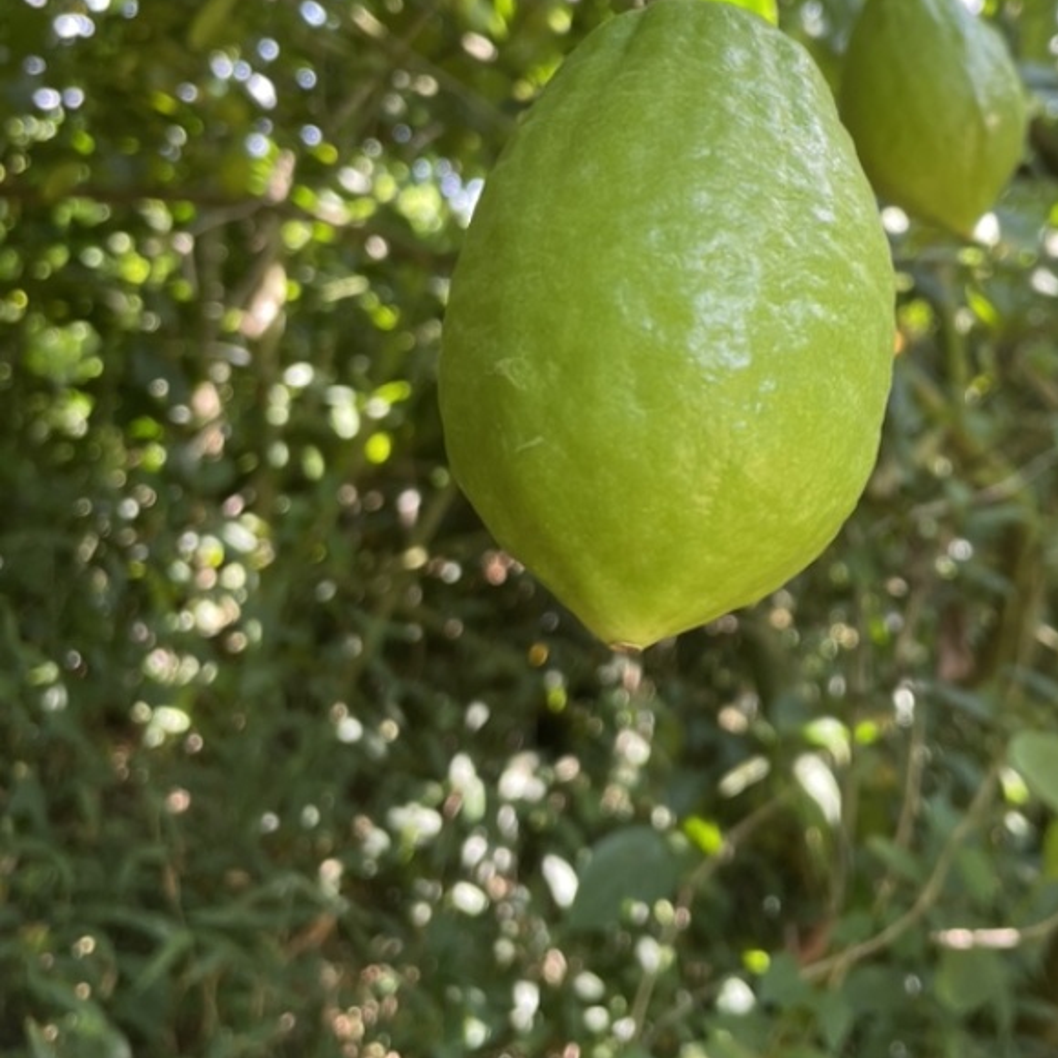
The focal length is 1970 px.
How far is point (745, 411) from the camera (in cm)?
35.9
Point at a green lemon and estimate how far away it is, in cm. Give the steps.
Position in the image: (668, 323)
Edges: (639, 644), (703, 2)
Apparent size = sqrt((703 - 639)**2 + (644 - 2)**2) = 645 px
True size ~ 11.9 cm
Distance = focal length * true size / apparent size = 1970 * 11.9 / 645 = 36.3 cm
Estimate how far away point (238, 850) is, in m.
0.741
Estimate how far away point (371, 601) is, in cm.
90.5
